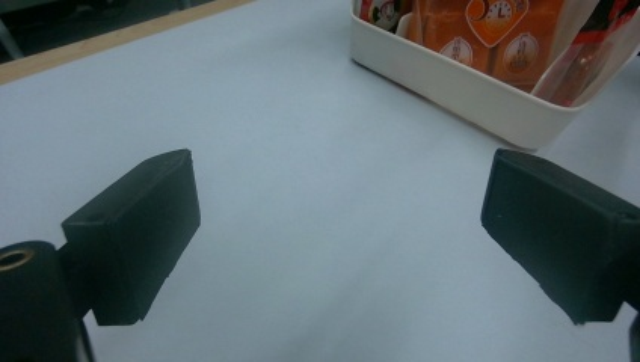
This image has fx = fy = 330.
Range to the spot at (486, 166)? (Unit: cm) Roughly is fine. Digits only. 27
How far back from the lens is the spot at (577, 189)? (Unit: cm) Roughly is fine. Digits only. 7
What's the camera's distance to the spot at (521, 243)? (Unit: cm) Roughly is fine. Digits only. 8
